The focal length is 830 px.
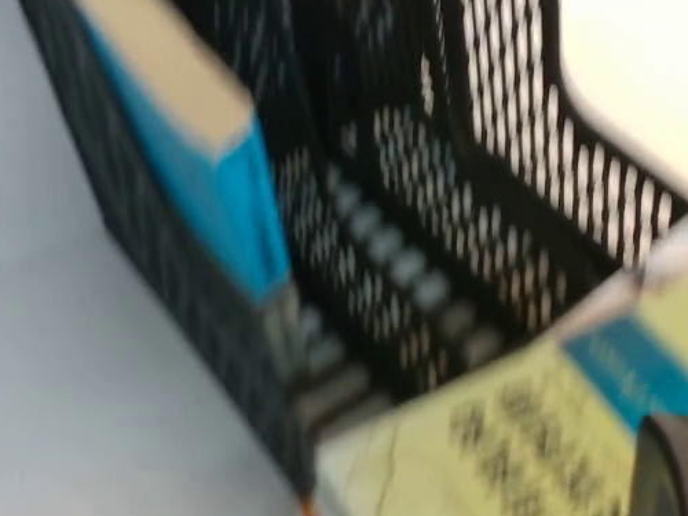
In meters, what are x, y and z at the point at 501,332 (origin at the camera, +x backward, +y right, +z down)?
(-0.528, 0.101, 0.048)

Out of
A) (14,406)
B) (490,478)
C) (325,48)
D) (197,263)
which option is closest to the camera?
(490,478)

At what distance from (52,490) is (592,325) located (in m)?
0.296

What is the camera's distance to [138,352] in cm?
51.5

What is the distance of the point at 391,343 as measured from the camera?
1.569 feet

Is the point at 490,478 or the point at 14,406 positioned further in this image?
the point at 14,406

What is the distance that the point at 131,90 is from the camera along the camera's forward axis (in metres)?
0.324

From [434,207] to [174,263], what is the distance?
0.213m

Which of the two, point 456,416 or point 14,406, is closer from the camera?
point 456,416

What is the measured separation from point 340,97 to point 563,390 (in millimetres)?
317

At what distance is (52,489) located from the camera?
456mm

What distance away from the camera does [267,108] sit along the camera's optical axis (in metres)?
0.503

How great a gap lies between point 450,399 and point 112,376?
0.766 feet

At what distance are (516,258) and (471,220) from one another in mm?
42

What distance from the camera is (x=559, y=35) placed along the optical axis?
1.659 ft

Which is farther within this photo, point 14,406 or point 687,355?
point 14,406

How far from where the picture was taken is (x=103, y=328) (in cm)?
52.6

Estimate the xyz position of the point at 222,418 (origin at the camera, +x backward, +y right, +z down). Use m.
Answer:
(-0.486, -0.071, 0.094)

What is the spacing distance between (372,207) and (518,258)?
0.383 ft

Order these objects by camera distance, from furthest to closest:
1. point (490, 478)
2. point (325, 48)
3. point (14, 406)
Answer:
point (325, 48)
point (14, 406)
point (490, 478)

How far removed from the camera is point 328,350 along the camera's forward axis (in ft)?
1.692

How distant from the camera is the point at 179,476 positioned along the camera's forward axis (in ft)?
1.513

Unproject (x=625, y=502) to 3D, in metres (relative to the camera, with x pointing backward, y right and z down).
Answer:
(-0.330, 0.113, 0.098)
